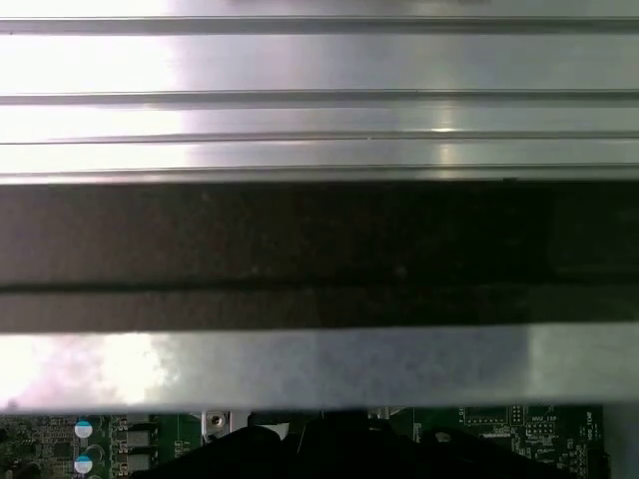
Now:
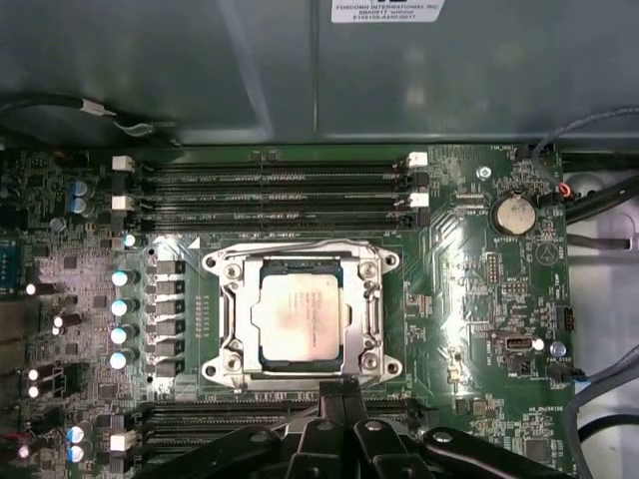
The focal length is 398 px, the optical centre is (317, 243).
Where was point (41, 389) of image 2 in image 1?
out of view
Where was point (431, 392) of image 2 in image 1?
out of view
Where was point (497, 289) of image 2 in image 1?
[521, 430]
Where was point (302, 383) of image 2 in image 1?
out of view
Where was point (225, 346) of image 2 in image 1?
out of view
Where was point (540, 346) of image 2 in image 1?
out of view
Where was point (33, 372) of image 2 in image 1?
out of view
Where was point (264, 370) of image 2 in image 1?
out of view
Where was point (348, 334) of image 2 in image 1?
out of view
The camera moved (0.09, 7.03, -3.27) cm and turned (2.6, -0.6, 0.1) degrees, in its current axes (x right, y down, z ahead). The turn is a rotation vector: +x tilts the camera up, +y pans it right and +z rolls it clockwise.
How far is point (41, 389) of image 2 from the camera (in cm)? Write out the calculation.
Same point in image 1: out of view, so can't triangulate
Depth by eye ≈ 19.1 cm
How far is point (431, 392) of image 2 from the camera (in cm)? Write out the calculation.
Same point in image 1: out of view, so can't triangulate
Depth by eye ≈ 20.4 cm
